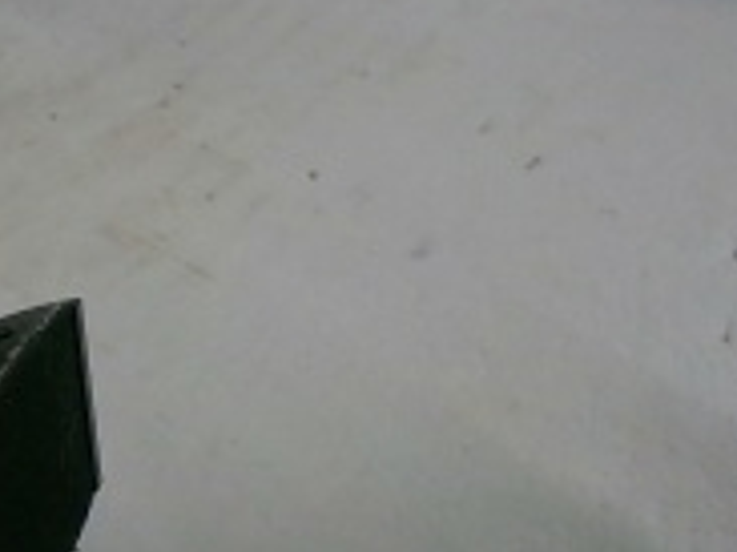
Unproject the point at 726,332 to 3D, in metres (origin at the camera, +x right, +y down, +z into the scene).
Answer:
(0.059, 0.009, 0.146)

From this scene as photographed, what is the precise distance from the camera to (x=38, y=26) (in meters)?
0.23

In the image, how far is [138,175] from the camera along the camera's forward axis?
18.6 centimetres

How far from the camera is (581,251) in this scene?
0.16 m

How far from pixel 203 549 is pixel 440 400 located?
44 mm

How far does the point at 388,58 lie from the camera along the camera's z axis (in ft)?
0.68

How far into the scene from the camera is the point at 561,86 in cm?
19.4

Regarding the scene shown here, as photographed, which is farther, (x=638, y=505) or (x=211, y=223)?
(x=211, y=223)

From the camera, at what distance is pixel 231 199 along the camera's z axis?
178 millimetres

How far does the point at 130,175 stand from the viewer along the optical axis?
186mm

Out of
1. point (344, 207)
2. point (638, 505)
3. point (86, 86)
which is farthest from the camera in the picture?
point (86, 86)

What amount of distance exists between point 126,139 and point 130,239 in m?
0.03

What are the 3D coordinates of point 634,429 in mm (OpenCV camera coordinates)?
(40, 23, 135)

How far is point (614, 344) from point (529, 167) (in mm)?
46

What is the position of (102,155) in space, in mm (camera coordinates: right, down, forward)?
(-59, -27, 192)

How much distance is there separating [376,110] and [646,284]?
72 mm

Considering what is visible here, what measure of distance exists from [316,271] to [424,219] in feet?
0.08

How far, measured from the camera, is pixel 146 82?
0.685 ft

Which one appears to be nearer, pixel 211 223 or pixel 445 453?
pixel 445 453

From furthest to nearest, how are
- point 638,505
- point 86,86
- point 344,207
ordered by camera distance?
point 86,86, point 344,207, point 638,505

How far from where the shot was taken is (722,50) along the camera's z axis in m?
0.20

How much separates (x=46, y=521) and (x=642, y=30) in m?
0.17

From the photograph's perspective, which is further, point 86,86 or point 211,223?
point 86,86
